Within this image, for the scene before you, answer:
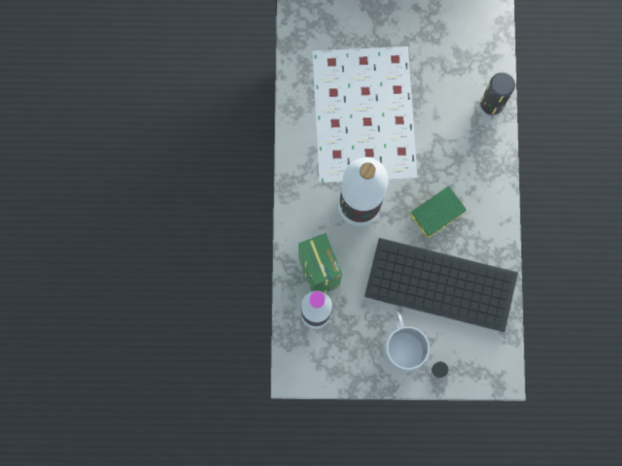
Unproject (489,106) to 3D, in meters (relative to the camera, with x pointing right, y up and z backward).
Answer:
(0.379, 0.270, -2.378)

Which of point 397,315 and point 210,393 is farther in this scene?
point 210,393

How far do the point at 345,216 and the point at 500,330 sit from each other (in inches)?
15.70

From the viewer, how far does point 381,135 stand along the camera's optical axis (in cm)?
241.6

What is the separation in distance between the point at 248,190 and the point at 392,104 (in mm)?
882

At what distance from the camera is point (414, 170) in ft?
7.880

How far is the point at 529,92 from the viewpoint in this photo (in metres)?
3.286

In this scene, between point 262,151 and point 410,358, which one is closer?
point 410,358

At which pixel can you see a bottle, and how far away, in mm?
(362,191), 2127 mm

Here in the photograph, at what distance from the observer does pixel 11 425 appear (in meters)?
3.086

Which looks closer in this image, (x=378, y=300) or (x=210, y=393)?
(x=378, y=300)

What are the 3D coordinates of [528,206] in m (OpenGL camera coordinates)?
(0.625, 0.077, -3.219)

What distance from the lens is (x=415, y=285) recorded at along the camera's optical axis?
7.666ft

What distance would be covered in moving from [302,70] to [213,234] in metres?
0.873

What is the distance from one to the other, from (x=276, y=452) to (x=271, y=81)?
42.25 inches

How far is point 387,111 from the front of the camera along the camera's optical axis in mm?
2427

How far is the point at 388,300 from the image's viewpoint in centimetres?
233.3

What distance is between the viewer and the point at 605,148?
3.255 meters
